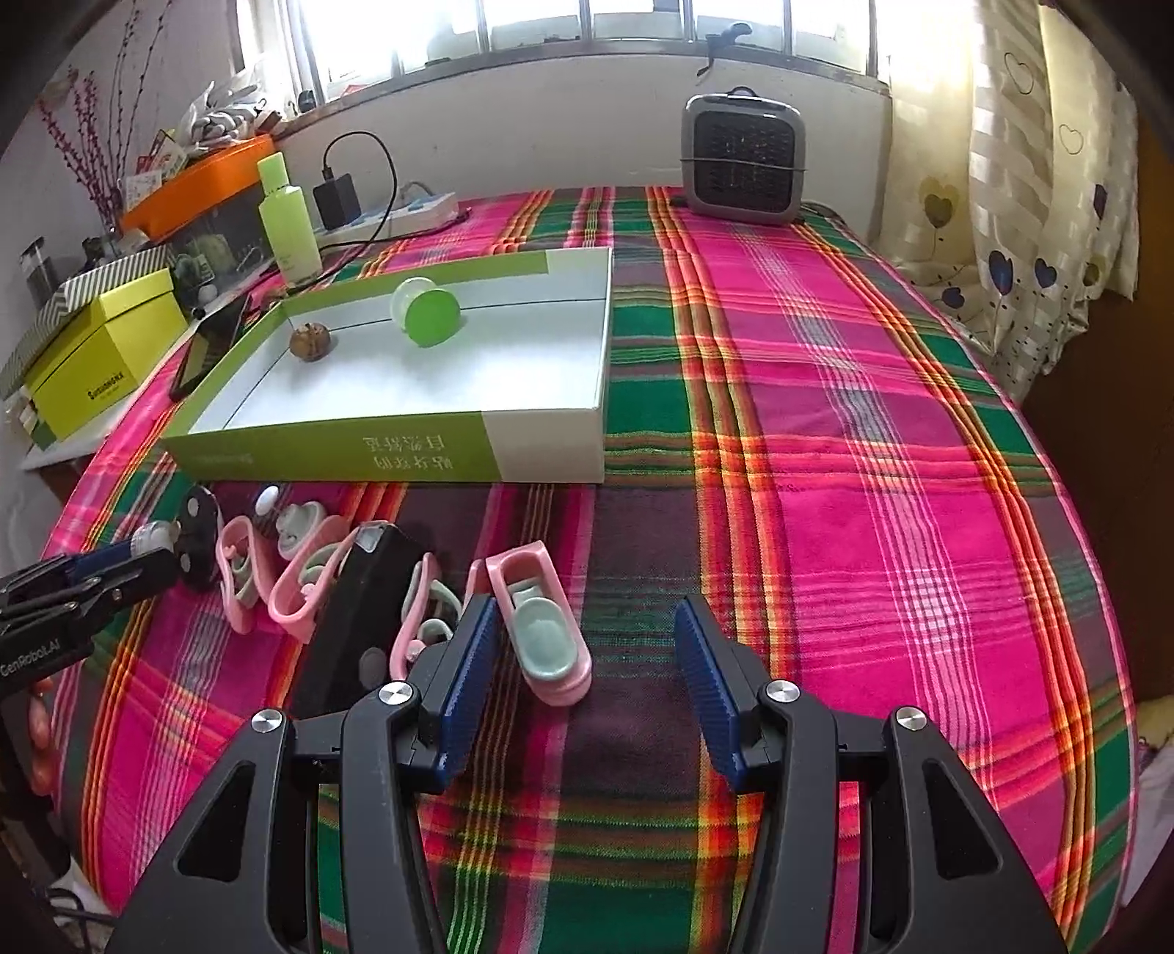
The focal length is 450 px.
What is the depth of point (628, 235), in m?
0.336
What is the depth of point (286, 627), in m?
0.120
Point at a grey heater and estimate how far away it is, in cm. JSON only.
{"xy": [743, 147], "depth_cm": 30.2}
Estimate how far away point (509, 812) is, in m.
0.098
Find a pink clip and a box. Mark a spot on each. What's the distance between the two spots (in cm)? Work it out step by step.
Pink clip: pixel (523, 568), depth ≈ 13.2 cm
Box: pixel (425, 422), depth ≈ 14.5 cm
Gap across the image ≈ 5.8 cm
Depth gap = 14.5 - 13.2 = 1.3 cm
Straight-line distance = √(gap across the image² + depth gap²) = √(5.8² + 1.3²) = 5.9 cm
